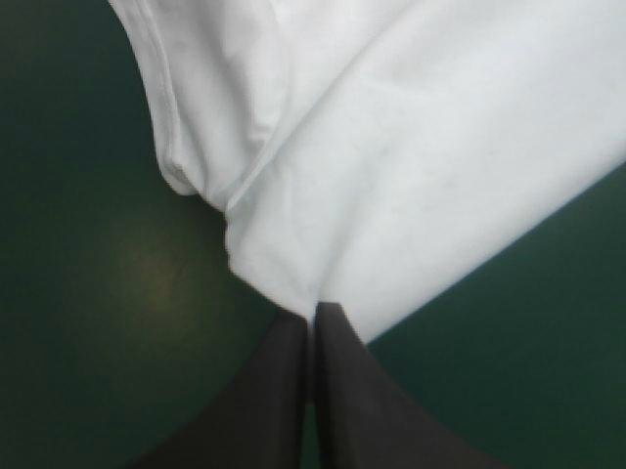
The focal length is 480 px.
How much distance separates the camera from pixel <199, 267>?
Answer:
24.1 cm
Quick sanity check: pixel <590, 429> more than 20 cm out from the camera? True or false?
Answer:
true
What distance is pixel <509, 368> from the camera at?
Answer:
24.4 cm
